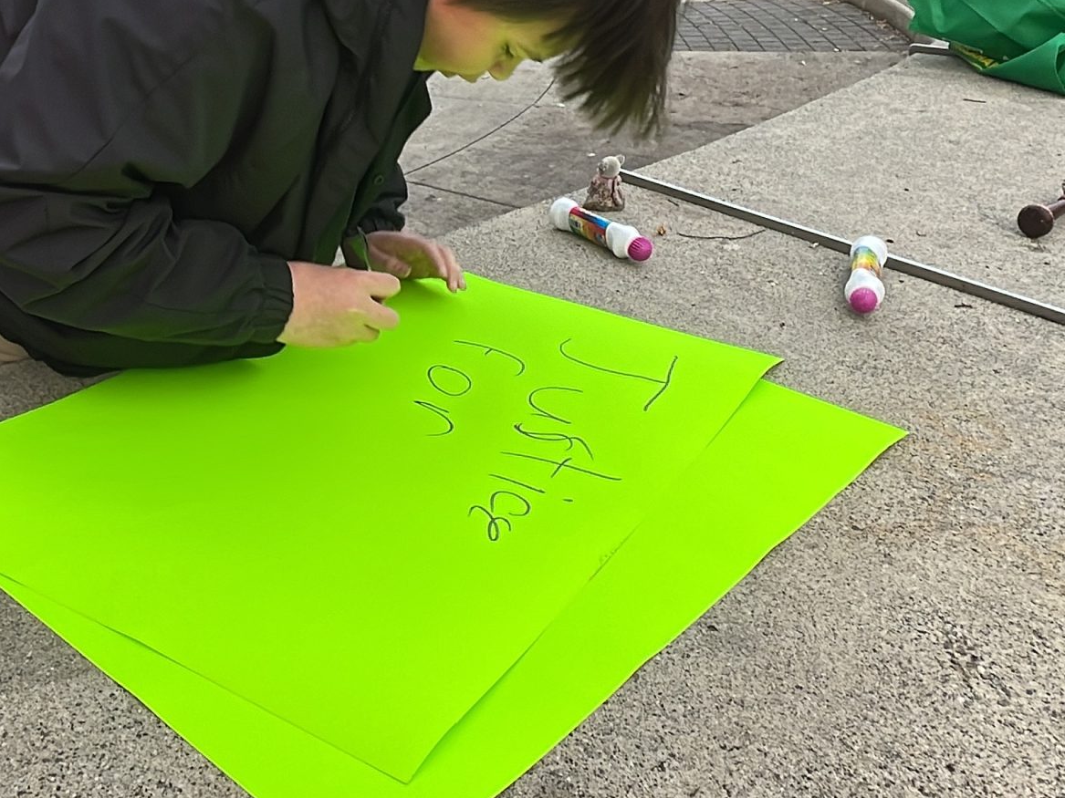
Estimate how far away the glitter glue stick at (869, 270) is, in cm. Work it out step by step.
Edges: (869, 235), (863, 315)
True size ~ 13.4 cm
Apparent size = sqrt((869 - 863)**2 + (315 - 235)**2) = 80 px
Focal length ~ 1190 px
Distance from the camera = focal length * true size / apparent size = 1190 * 13.4 / 80 = 199.3 cm
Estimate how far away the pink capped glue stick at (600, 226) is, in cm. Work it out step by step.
Edges: (550, 207), (652, 254)
True size ~ 20.7 cm
Apparent size = sqrt((652 - 550)**2 + (254 - 207)**2) = 112 px
Distance from the camera = focal length * true size / apparent size = 1190 * 20.7 / 112 = 219.9 cm
